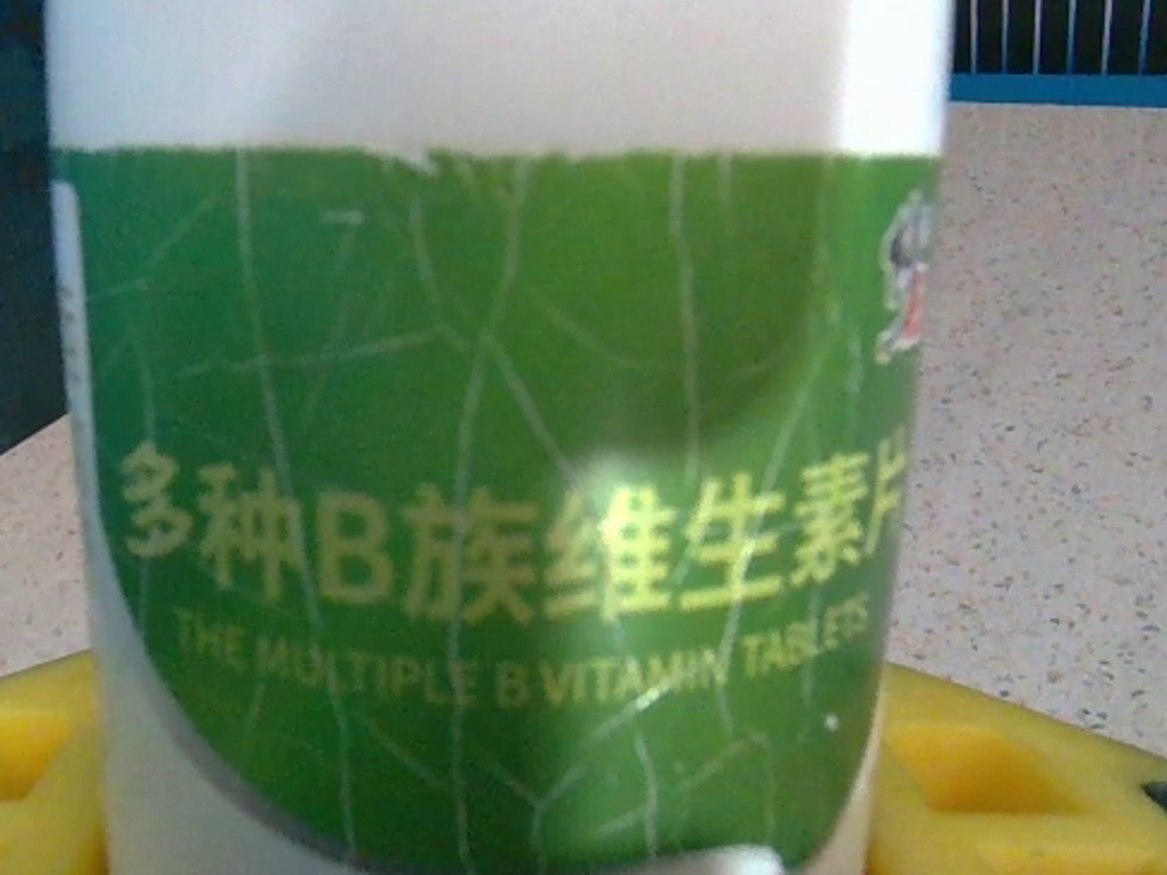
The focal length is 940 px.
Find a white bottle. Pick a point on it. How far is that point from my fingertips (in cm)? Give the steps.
Where the fingertips would meet: pixel (479, 679), depth ≈ 9.3 cm
White bottle: pixel (492, 51), depth ≈ 4.2 cm
Forward = object depth − fingertip depth = 4.2 − 9.3 = -5.1 cm
Right of the fingertips ≈ 0.0 cm
Down from the fingertips ≈ -4.7 cm
Straight-line distance = √(forward² + right² + down²) = √((-5.1)² + 0.0² + (-4.7)²) = 6.9 cm
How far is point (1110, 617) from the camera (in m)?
0.249
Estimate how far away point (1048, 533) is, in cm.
27.8
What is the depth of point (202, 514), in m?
0.048
